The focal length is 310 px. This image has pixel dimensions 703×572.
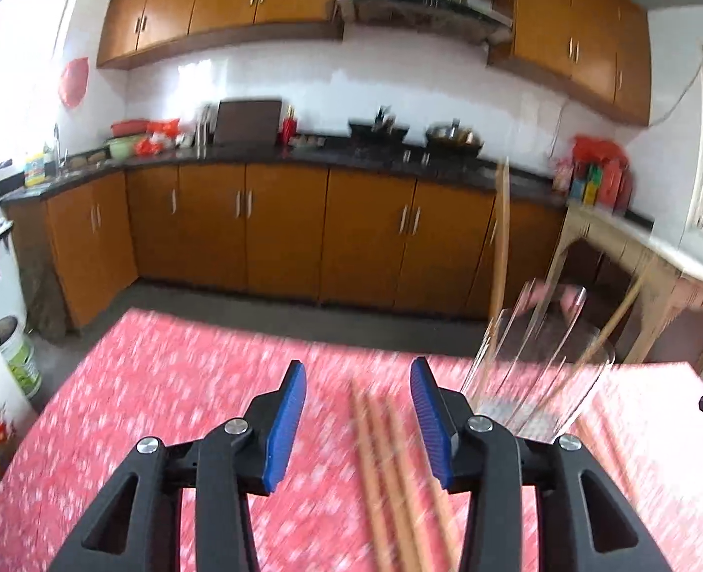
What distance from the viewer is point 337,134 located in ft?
5.55

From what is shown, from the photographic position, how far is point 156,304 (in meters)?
1.42

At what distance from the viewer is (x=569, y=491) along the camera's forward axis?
1.78 inches

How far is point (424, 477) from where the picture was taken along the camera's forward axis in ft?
0.84

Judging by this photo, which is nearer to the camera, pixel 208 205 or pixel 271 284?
pixel 208 205

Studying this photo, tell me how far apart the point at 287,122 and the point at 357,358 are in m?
1.63

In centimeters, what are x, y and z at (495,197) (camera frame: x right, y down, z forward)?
(65.3, -40.8, 125.7)

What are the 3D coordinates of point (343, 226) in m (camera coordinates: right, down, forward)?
(-0.037, -0.269, 1.381)

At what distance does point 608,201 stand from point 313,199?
1.75m

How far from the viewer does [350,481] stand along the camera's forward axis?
24.9 centimetres

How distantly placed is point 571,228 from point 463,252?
566 millimetres

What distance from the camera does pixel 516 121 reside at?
1538 mm

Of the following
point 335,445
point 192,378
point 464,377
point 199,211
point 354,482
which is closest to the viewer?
point 354,482

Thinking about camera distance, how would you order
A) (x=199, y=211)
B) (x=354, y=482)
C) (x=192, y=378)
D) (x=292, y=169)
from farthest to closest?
1. (x=199, y=211)
2. (x=292, y=169)
3. (x=192, y=378)
4. (x=354, y=482)

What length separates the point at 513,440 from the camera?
65mm

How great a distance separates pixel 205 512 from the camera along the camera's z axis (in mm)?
46

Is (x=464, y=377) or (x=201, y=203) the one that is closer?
(x=464, y=377)

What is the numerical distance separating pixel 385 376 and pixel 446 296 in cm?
123.5

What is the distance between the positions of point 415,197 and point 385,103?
749mm

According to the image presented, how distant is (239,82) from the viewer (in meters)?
1.54

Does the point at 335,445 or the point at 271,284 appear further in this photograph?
the point at 271,284

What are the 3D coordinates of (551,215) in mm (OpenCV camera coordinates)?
(980, -350, 1260)

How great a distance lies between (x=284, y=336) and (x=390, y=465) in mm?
1159
